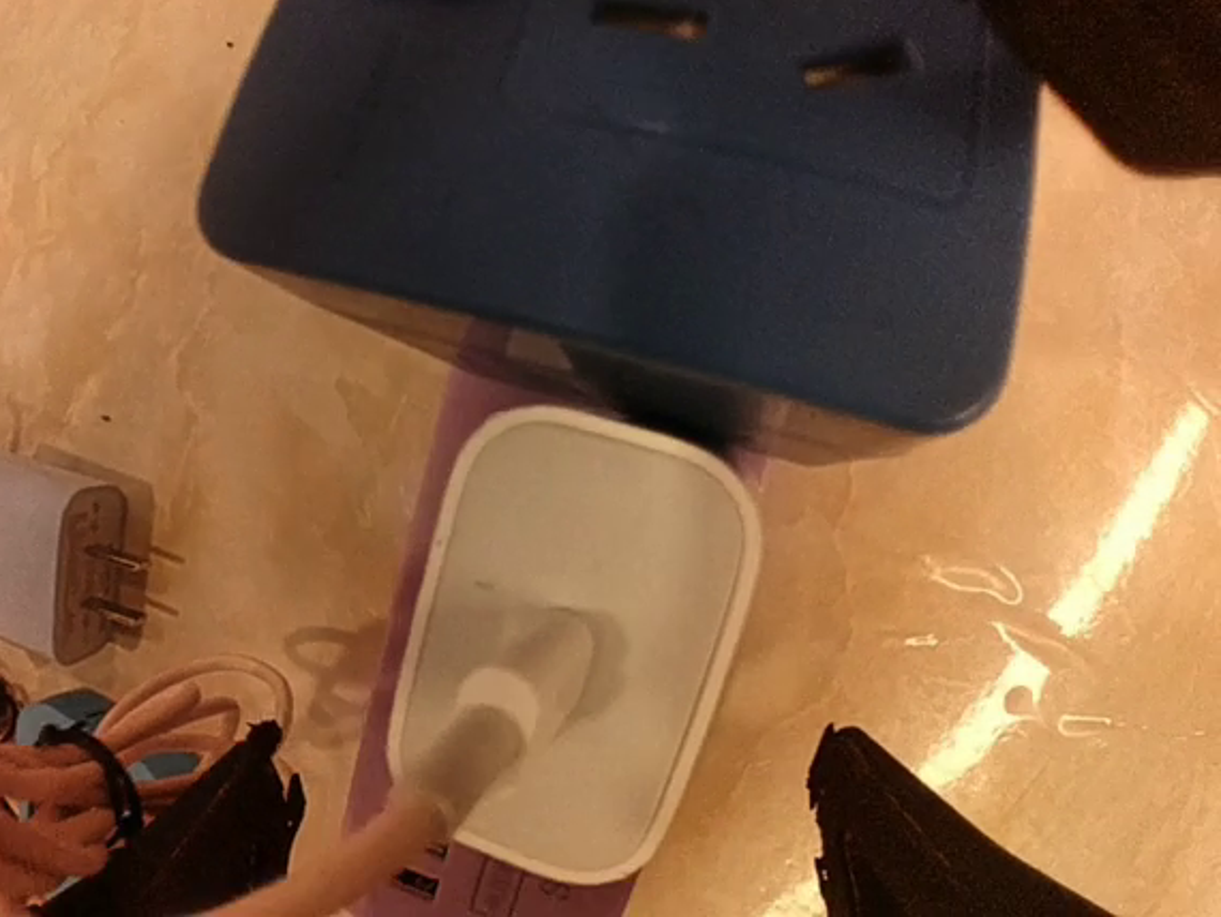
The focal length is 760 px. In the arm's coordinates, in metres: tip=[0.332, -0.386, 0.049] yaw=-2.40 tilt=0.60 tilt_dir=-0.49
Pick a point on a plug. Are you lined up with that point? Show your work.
Plug: pixel (28, 562)
Going straight down, the gripper lands at: (595, 696)
Error right in the image ≈ -0.116 m
Error up in the image ≈ 0.024 m
Image right, in the arm's axes = (cos(yaw), sin(yaw)) = (cos(-2.40), sin(-2.40)) = (-0.737, -0.675)
Image up, in the arm's axes = (-sin(yaw), cos(yaw)) = (0.675, -0.737)
Move = error right · image right + error up · image up = -0.116 · (-0.737, -0.675) + 0.024 · (0.675, -0.737) = (0.102, 0.061) m
Goal = tip + move = (0.332, -0.386) + (0.102, 0.061) = (0.434, -0.325) m
Distance to move = √(0.102² + 0.061²) = 0.119 m
Lined up (within 0.02 m)? 0.119 ≥ 0.02, so no
